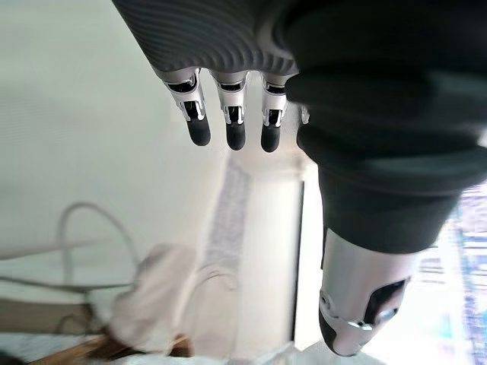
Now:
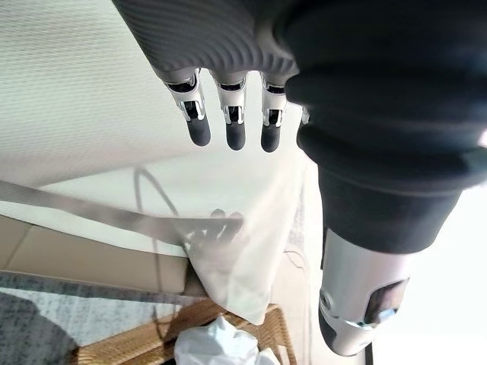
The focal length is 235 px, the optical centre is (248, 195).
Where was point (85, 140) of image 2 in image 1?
[9, 230]
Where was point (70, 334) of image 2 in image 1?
out of view
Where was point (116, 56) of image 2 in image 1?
[37, 181]
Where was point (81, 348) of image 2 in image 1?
out of view
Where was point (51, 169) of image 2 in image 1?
out of view
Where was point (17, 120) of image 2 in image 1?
out of view
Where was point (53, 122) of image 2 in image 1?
out of view
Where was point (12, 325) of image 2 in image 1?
out of view
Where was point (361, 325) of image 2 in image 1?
on the gripper
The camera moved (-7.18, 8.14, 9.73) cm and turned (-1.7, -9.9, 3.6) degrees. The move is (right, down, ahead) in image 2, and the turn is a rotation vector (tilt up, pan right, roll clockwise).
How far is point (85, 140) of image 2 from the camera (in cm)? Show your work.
Same point in image 1: (9, 230)
Lens distortion: small
Without the rotation = (9, 230) rotated by (1.7, 9.9, -3.6) degrees = (83, 230)
Disparity in y = 230 − 140 = 90 px
Pixels from centre = 230 − 195 = 35 px
Depth = (focal length × move down − pixels from centre × move ahead) ÷ disparity = (235 × 8.14 − 35 × 9.73) ÷ 90 = (1912.9 − 340.55) ÷ 90 = 1572.35 ÷ 90 = 17.5 cm
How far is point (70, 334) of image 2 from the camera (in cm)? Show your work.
Same point in image 1: out of view, so can't triangulate
Depth ≈ 43.3 cm
